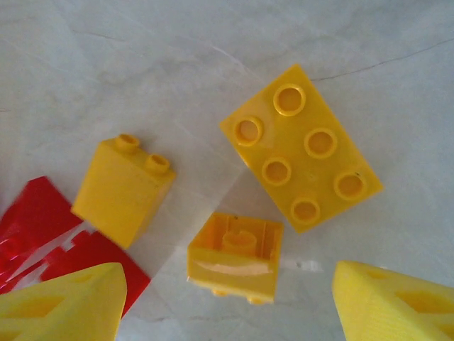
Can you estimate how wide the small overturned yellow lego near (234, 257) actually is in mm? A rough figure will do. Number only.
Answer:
32
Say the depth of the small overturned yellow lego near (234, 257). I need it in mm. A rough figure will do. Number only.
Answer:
94
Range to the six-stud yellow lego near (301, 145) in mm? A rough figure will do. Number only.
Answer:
87
